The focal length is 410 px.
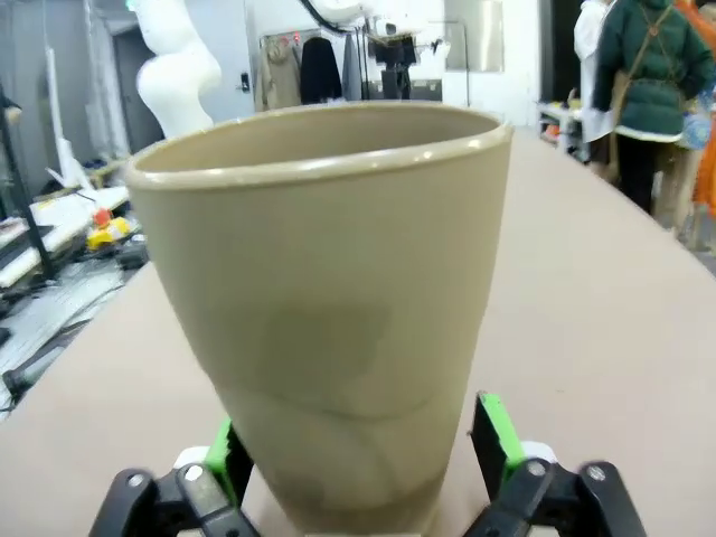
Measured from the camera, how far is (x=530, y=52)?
319.1 centimetres

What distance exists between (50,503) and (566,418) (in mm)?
288

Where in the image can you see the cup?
[336,301]

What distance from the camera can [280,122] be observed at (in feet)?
0.378

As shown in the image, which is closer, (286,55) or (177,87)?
(177,87)

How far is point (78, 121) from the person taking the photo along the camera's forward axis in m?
2.611

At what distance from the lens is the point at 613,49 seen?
1254 millimetres

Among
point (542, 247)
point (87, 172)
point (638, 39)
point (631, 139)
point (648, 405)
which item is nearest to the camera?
point (648, 405)

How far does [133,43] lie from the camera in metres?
3.880

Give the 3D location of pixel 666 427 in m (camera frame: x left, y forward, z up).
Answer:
(-0.172, 0.171, -0.081)

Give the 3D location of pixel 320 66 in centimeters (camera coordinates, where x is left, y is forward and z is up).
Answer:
(35.9, 341.3, 201.6)

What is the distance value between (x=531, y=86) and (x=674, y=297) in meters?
3.881

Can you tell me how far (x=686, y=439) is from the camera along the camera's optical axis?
160 millimetres

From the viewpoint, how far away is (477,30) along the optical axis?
10.341ft

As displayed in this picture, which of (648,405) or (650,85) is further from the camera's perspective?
(650,85)

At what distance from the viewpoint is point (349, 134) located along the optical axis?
0.394 feet

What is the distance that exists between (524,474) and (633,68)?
6.034 feet

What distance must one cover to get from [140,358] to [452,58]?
3.843 meters
